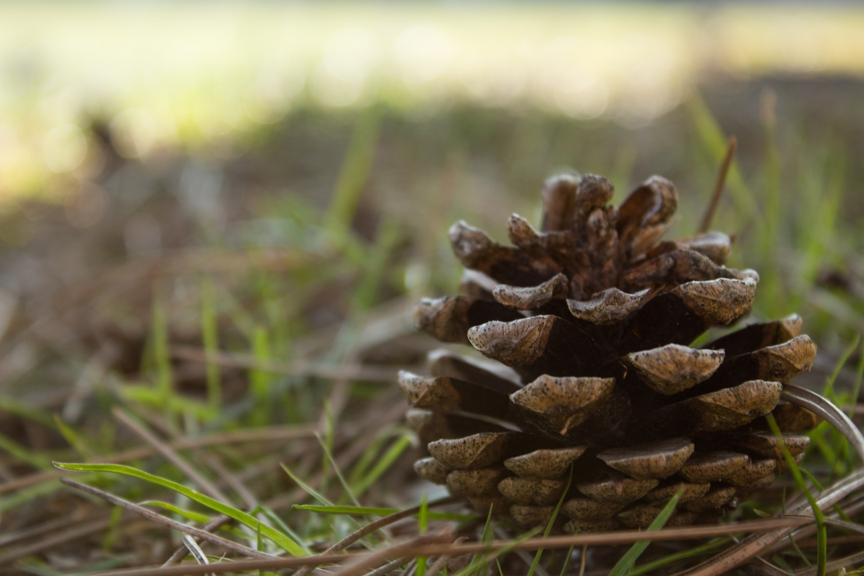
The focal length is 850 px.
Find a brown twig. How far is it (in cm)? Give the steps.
Pixel: (168, 520)
Edge pixels: (61, 478), (277, 556)
Size in the image = sqrt((277 - 61)^2 + (556 - 478)^2) = 230 px
Actual size ≈ 3.9 cm
Distance = focal length * actual size / size in the image = 850 * 3.9 / 230 = 14.4 cm
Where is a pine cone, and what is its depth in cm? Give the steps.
Pixel: (603, 368)
Edge pixels: (402, 375), (817, 420)
Size in the image = sqrt((817 - 402)^2 + (420 - 375)^2) = 417 px
Actual size ≈ 6.9 cm
Distance = focal length * actual size / size in the image = 850 * 6.9 / 417 = 14.1 cm
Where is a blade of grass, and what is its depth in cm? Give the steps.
Pixel: (193, 496)
Edge pixels: (55, 462), (304, 552)
Size in the image = sqrt((304 - 55)^2 + (552 - 462)^2) = 265 px
Actual size ≈ 4.4 cm
Distance = focal length * actual size / size in the image = 850 * 4.4 / 265 = 14.1 cm
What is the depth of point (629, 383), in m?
0.141
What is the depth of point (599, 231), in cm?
15.4
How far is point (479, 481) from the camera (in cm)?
14.0
